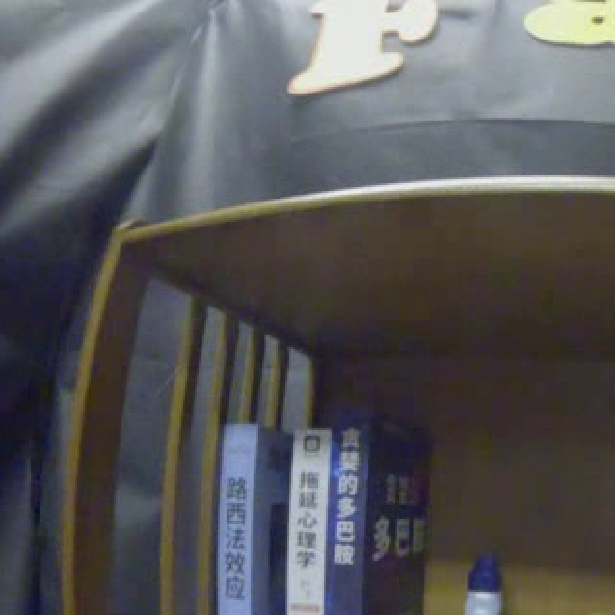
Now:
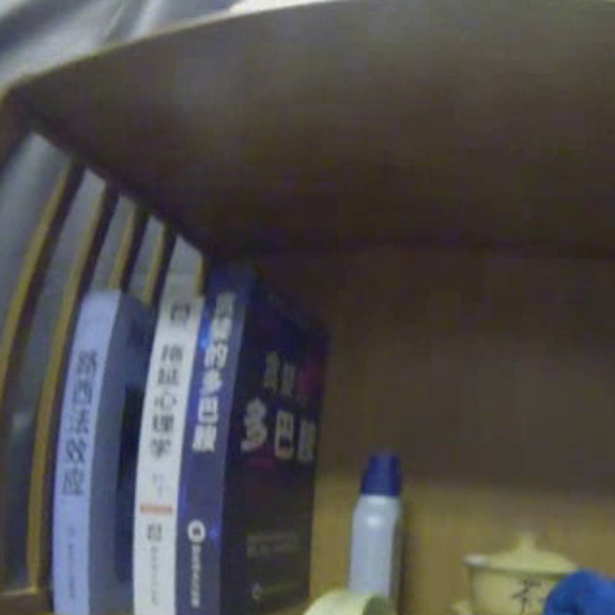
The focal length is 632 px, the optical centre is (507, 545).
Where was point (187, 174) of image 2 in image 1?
[296, 309]
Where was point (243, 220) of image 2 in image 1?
[347, 335]
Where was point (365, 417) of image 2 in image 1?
[466, 511]
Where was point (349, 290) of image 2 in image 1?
[446, 395]
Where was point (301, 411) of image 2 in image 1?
[413, 513]
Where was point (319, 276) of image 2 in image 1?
[417, 381]
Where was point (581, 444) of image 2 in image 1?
out of view
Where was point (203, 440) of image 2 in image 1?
[343, 555]
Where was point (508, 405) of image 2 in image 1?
[588, 500]
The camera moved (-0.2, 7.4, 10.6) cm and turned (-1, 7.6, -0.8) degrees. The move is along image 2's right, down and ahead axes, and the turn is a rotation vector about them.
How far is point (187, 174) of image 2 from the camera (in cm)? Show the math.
Same point in image 1: (296, 309)
Lens distortion: too large to triangulate
Depth: about 34.9 cm
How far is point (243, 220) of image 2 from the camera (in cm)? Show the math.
Same point in image 1: (347, 335)
Lens distortion: too large to triangulate
Depth: about 44.4 cm
